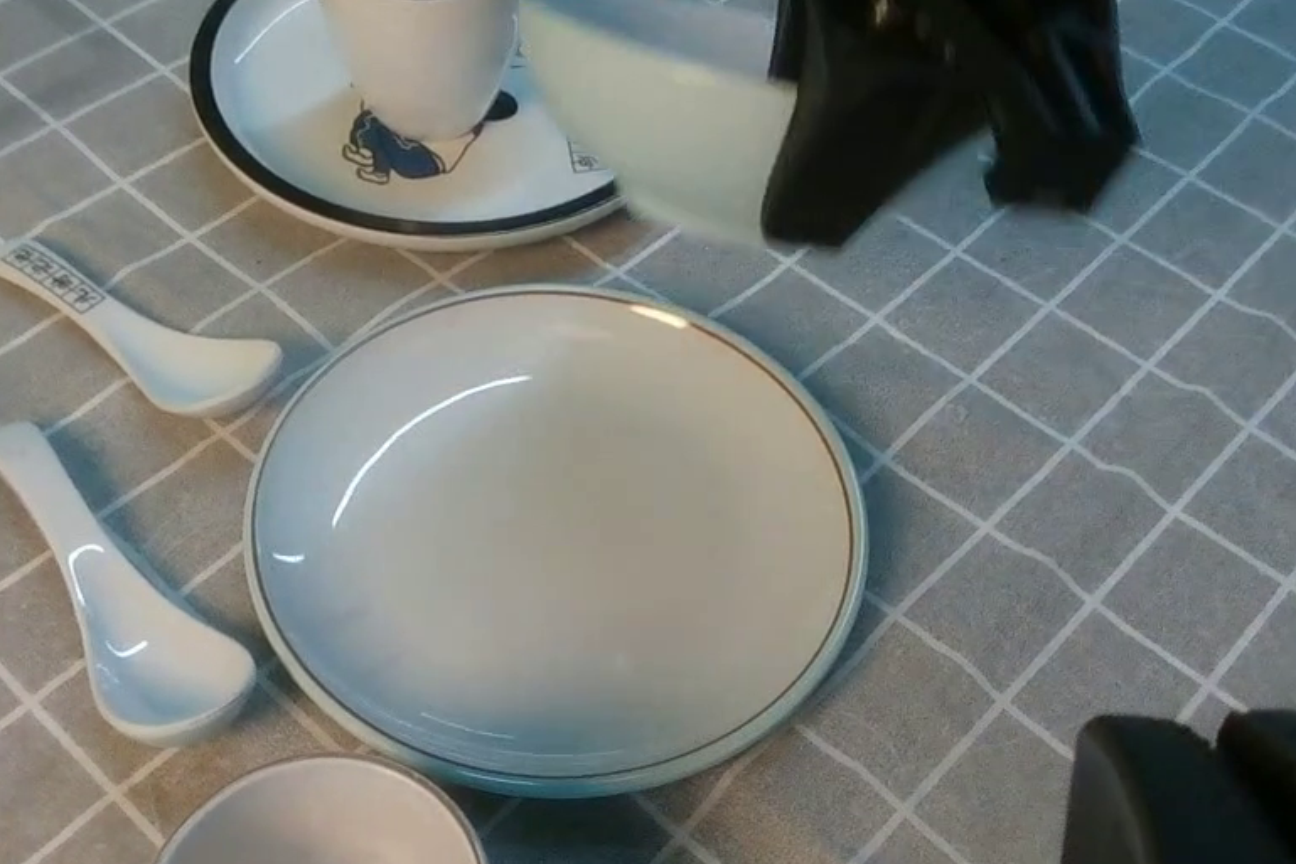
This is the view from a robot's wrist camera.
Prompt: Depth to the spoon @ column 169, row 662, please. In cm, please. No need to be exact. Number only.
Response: 43

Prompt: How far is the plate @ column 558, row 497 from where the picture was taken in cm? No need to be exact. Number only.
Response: 47

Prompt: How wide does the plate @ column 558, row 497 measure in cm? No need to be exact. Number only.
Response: 18

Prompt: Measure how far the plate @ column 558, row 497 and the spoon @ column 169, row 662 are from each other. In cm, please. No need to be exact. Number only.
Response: 12

